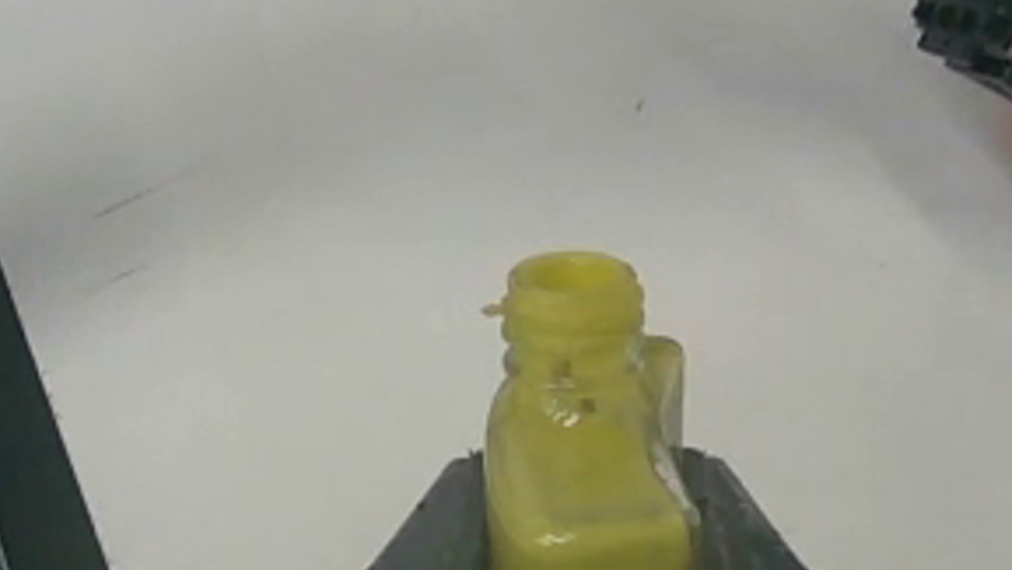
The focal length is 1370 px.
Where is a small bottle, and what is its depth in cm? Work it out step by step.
Location: (593, 522)
Opposite edges: (491, 524), (695, 524)
Apparent span = 695 - 491 = 204 px
Physical span ≈ 1.7 cm
Distance = focal length × physical span / apparent span = 1370 × 1.7 / 204 = 11.4 cm
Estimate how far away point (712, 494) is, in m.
0.13
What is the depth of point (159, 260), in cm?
57.6
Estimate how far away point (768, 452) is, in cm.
48.2
